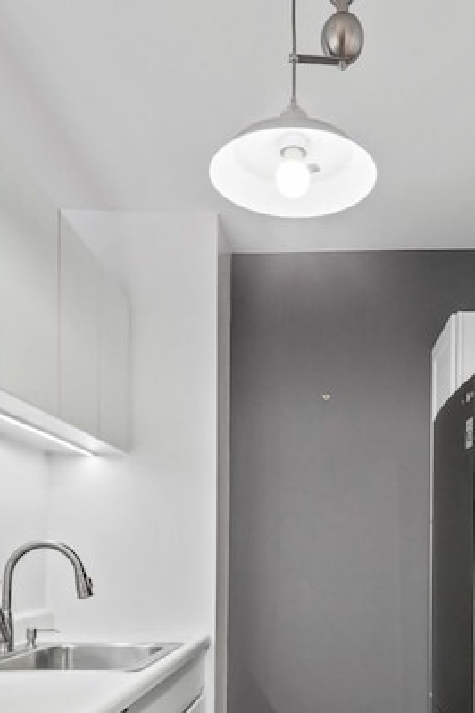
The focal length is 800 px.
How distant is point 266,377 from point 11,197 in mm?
1614

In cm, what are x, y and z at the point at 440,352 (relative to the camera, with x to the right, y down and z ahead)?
(83, 0, 329)

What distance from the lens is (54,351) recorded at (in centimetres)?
244

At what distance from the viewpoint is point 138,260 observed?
11.1ft

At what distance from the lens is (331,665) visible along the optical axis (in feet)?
10.7

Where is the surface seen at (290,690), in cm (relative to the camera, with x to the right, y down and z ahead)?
(22, 143, 324)

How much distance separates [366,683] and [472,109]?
2.21 m

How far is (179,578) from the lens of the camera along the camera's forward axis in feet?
10.0

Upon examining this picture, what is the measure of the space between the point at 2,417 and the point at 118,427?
648 millimetres

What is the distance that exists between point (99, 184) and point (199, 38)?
989mm

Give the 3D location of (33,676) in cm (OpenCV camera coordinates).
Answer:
(-52, 81, 197)

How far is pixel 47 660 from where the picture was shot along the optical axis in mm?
2666

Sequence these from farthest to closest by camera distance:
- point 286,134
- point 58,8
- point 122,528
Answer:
1. point 122,528
2. point 58,8
3. point 286,134

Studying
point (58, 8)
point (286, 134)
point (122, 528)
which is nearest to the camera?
point (286, 134)

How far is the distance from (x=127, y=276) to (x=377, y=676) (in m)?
1.94

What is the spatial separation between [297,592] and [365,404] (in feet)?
2.86

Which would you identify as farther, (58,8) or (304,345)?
(304,345)

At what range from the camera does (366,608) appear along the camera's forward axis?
3.29m

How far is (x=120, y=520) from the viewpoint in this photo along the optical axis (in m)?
3.15

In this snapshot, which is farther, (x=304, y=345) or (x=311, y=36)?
(x=304, y=345)

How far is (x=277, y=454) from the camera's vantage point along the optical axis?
11.5 ft

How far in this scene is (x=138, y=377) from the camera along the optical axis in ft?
10.8
